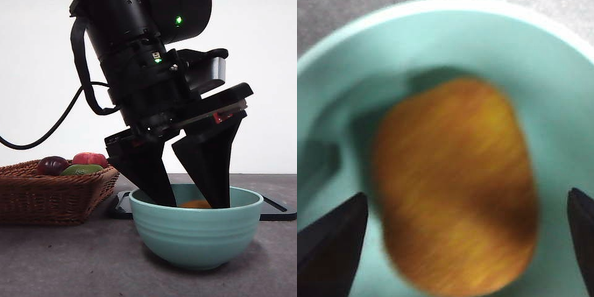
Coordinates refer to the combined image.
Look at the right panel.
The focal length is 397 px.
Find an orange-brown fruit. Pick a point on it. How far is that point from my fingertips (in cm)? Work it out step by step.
Where the fingertips would meet: pixel (472, 202), depth: about 12.3 cm
Orange-brown fruit: pixel (453, 185), depth: about 11.8 cm
Forward = object depth - fingertip depth = 11.8 - 12.3 = -0.5 cm
Right of the fingertips: about -0.6 cm
Down from the fingertips: about -0.6 cm
Total distance = sqrt(forward^2 + right^2 + down^2) = sqrt((-0.5)^2 + (-0.6)^2 + (-0.6)^2) = 1.0 cm
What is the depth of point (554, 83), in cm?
13.1
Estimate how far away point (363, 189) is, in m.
0.155
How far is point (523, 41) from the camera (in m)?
0.120
